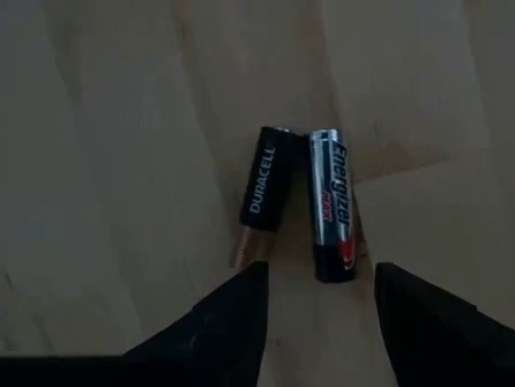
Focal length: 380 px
How far should the end effector advance along its axis to be level with the small battery near column 329, row 184?
10 mm.
Looking through the gripper camera, what's the vertical distance between the gripper's aim line and the small battery near column 329, row 184?
24 mm up.
